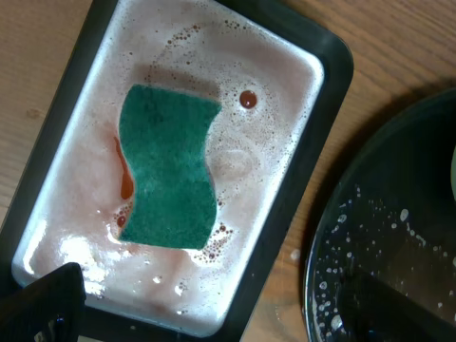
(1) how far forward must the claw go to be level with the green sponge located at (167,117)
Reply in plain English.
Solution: The approach-axis offset between the TCP and the green sponge located at (167,117) is 14.6 centimeters.
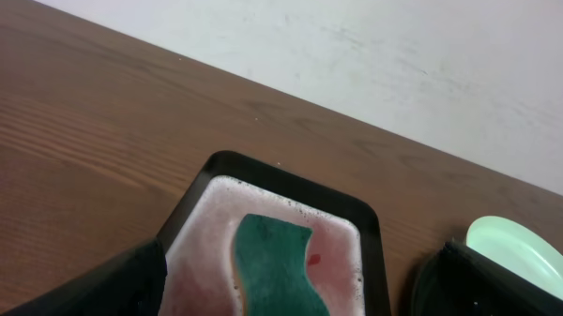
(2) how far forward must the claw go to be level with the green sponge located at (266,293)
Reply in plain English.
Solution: The approach-axis offset between the TCP and the green sponge located at (266,293) is 9.1 centimeters.
